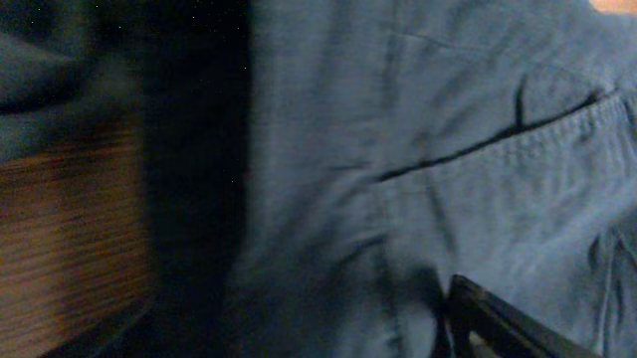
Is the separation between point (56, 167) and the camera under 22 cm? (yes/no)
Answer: yes
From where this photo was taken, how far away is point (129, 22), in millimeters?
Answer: 90 mm
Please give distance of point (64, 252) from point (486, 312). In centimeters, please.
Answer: 11.2 cm
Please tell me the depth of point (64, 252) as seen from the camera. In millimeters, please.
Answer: 90 mm
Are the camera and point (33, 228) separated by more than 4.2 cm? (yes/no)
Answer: yes
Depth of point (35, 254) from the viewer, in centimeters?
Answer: 8.7 cm
